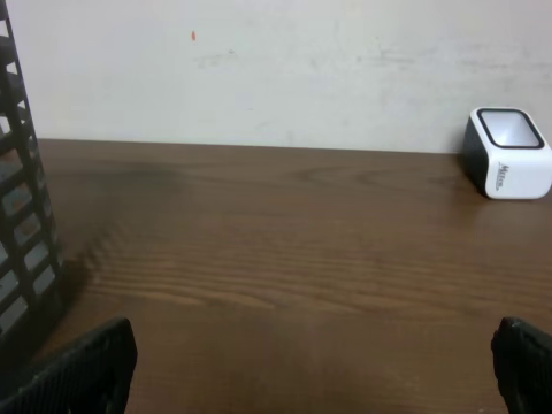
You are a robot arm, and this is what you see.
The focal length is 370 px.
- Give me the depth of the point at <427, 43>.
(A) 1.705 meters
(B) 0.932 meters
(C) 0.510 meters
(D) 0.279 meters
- (C) 0.510 meters
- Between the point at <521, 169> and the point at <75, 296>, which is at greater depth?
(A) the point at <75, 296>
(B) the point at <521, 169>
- (B) the point at <521, 169>
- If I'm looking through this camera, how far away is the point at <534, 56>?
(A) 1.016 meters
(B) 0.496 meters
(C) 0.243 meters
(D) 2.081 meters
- (B) 0.496 meters
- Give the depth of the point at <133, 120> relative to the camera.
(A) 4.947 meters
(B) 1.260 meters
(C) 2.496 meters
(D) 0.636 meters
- (D) 0.636 meters
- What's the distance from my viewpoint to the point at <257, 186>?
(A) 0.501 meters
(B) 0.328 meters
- (A) 0.501 meters
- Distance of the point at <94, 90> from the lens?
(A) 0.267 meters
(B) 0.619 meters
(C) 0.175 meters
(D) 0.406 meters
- (B) 0.619 meters
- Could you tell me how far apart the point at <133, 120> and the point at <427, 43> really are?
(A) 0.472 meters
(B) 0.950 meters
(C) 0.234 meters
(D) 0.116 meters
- (A) 0.472 meters
